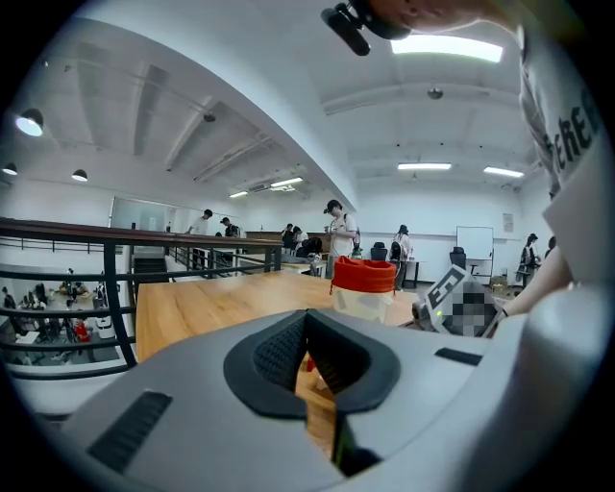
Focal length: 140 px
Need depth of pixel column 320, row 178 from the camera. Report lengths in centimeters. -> 237
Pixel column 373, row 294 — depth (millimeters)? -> 332
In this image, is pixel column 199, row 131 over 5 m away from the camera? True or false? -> False
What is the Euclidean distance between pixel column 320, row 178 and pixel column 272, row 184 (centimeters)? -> 249
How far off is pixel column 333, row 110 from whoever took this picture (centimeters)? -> 206
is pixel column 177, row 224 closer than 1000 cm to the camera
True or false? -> True
